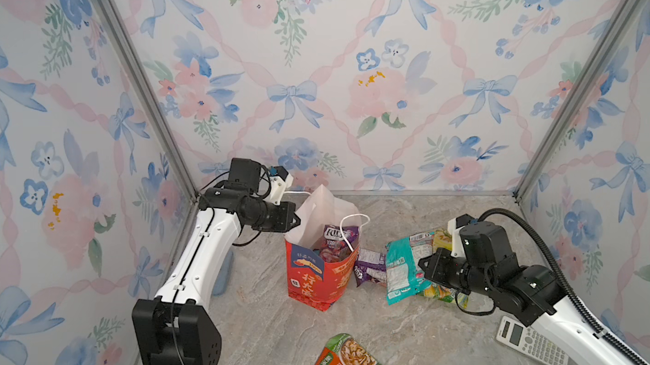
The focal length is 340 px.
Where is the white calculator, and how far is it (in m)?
(504, 333), 0.892 m
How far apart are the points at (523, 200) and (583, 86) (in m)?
0.436
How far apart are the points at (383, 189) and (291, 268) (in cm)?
57.1
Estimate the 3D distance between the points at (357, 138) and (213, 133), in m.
0.456
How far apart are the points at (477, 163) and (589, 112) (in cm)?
33.1
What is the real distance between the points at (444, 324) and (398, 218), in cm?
38.5
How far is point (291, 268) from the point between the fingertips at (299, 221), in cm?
11.6
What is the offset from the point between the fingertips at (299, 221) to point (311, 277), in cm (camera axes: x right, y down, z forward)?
3.2, 13.8, -0.4
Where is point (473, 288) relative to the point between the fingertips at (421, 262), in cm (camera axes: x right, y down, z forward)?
5.1, 2.9, -15.7
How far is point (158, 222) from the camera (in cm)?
105.3
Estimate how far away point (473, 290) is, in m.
0.599
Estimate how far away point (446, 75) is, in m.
0.945
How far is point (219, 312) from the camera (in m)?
0.944
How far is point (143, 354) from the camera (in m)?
0.474
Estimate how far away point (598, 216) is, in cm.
90.3
